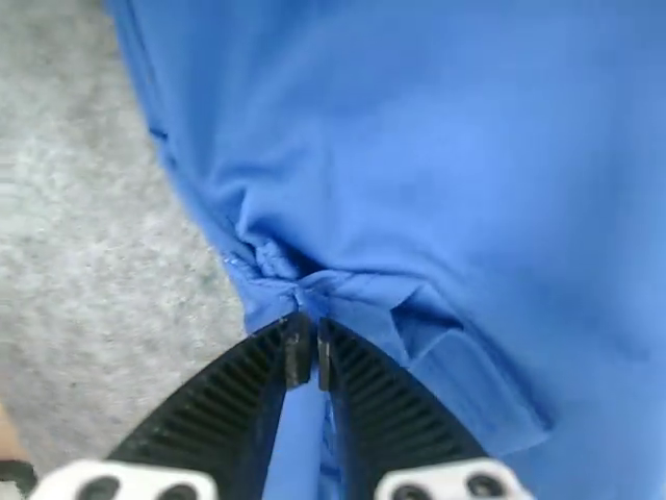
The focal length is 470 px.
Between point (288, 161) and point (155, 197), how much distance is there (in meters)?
0.046

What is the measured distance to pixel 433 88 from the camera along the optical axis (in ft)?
0.408

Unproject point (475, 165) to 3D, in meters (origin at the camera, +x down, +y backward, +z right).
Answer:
(-0.024, -0.132, 0.037)

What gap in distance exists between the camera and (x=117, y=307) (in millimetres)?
164

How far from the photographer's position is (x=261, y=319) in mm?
154

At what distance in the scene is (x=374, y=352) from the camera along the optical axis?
0.113m

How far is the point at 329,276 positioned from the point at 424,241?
3.0cm

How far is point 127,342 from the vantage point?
170 millimetres

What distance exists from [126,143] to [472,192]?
103 millimetres

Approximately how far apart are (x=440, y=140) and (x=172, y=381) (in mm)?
131

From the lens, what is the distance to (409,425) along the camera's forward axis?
90 millimetres

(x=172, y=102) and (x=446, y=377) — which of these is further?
(x=446, y=377)

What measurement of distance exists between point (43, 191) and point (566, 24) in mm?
156

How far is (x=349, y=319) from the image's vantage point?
143mm

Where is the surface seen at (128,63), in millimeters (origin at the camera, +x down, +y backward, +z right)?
(-51, -129, -59)

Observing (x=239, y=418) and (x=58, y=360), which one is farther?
(x=58, y=360)

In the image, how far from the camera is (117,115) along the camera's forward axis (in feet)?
0.446

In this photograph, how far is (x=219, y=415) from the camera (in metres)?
0.091

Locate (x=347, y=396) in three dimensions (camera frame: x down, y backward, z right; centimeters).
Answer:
(3.1, -10.0, 0.1)

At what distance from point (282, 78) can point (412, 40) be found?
0.115ft

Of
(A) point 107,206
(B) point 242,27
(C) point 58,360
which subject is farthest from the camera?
(C) point 58,360

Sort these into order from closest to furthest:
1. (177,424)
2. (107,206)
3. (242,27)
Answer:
(177,424) < (242,27) < (107,206)

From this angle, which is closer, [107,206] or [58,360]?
[107,206]
